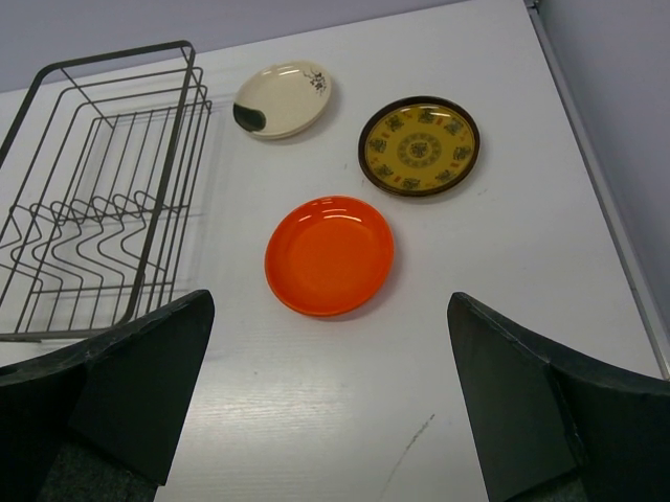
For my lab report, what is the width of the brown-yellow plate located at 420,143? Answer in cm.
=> 15.1cm.
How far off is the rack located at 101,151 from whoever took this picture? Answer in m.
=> 0.647m.
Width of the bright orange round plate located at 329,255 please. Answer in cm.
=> 15.0cm.
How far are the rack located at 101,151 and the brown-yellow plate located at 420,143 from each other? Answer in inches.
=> 19.6in.
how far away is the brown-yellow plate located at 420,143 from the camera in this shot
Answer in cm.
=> 53.1cm.
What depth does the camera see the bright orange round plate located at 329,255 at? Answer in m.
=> 0.488m.
